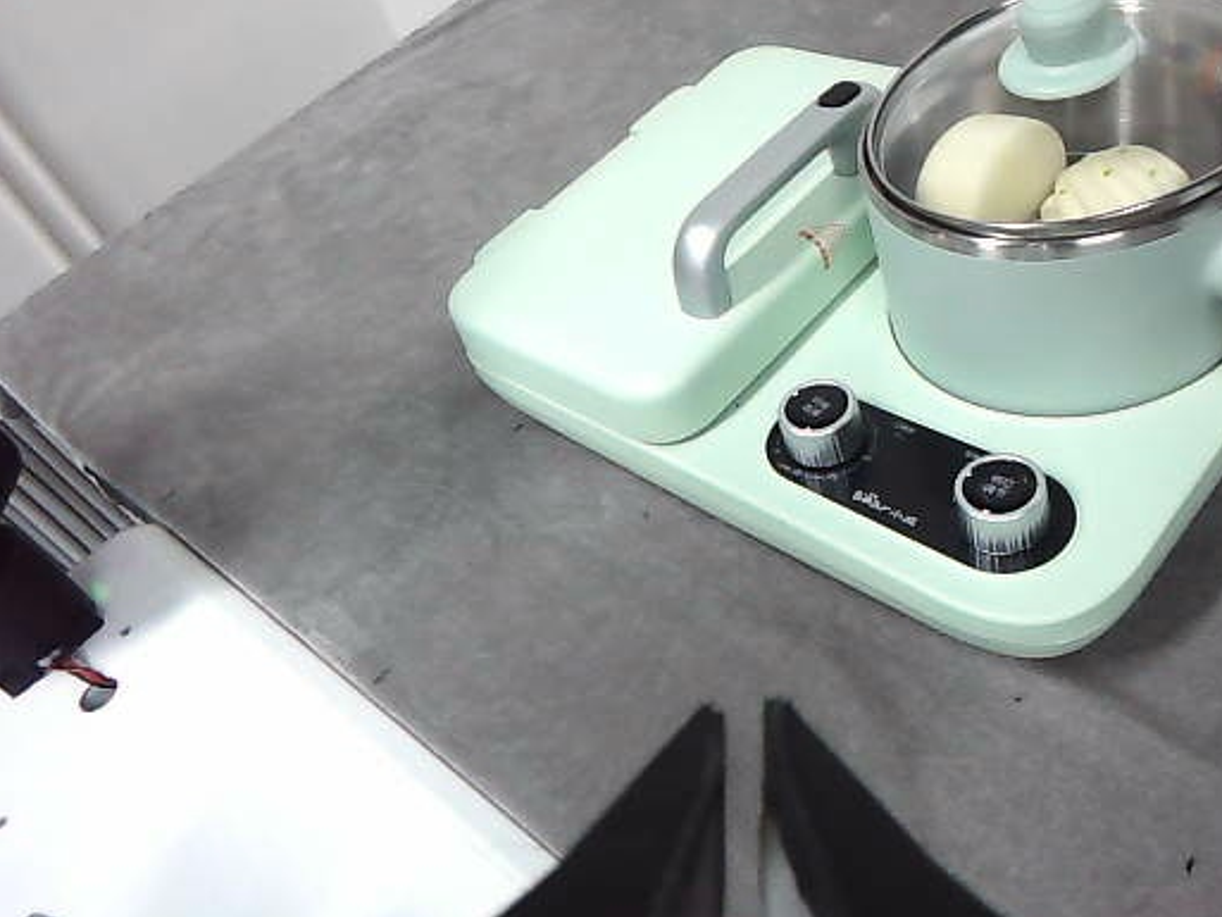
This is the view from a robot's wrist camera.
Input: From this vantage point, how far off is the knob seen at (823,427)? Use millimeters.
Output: The camera is 428 millimeters from the knob seen at (823,427).
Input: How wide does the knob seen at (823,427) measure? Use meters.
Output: The knob seen at (823,427): about 0.031 meters.
